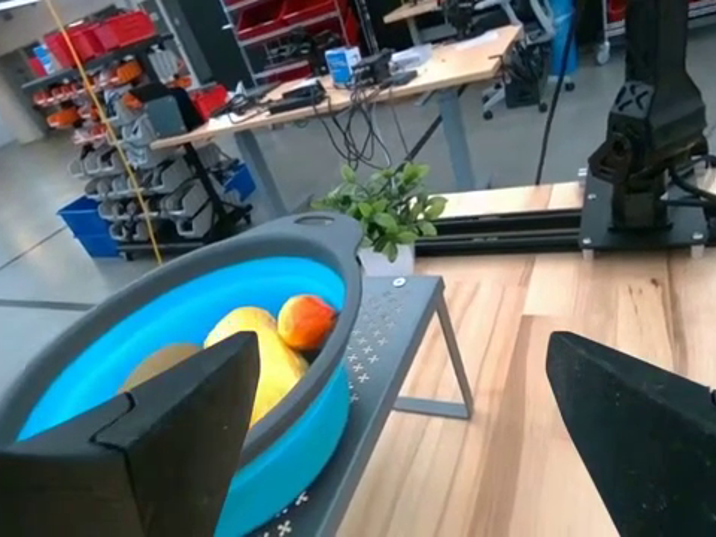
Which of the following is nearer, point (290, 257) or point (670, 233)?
point (290, 257)

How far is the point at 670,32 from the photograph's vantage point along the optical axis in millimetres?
431

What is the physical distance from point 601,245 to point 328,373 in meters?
0.452

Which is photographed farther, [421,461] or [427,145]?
[427,145]

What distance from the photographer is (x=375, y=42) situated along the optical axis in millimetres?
4460

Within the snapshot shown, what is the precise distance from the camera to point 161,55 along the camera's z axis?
2658 mm

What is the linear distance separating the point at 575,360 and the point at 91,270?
373.3 centimetres

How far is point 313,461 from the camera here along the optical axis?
221mm

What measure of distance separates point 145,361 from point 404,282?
0.183 metres

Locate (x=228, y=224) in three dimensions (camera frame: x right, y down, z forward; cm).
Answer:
(-84.4, -28.8, 317.8)

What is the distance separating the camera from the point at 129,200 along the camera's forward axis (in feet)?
10.027

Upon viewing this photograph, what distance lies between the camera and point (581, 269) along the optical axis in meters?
0.546

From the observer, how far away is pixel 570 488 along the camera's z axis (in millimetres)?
347

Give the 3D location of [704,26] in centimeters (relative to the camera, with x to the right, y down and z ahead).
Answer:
(268.9, -187.9, 369.1)

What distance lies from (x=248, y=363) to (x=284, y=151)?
13.547 feet

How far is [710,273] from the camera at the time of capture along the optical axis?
0.476 m

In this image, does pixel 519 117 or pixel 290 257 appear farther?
pixel 519 117

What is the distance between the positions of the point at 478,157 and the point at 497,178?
34.8 cm

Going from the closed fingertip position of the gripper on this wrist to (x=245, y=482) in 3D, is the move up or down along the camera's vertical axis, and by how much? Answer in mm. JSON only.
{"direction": "down", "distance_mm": 63}

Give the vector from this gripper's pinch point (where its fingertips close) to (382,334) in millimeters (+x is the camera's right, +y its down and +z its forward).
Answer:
(5, 24, 211)

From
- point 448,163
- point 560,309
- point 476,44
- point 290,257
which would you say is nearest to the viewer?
point 290,257

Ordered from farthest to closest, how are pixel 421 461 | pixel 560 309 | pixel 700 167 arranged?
pixel 700 167
pixel 560 309
pixel 421 461

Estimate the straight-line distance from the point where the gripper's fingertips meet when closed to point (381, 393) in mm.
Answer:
175

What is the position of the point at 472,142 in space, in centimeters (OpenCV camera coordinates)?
(74.7, -82.4, 315.6)

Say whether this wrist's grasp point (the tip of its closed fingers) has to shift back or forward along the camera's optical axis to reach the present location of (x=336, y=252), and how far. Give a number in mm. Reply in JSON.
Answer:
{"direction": "forward", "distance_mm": 149}

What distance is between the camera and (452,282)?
0.601 m

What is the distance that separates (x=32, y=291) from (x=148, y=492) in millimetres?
3976
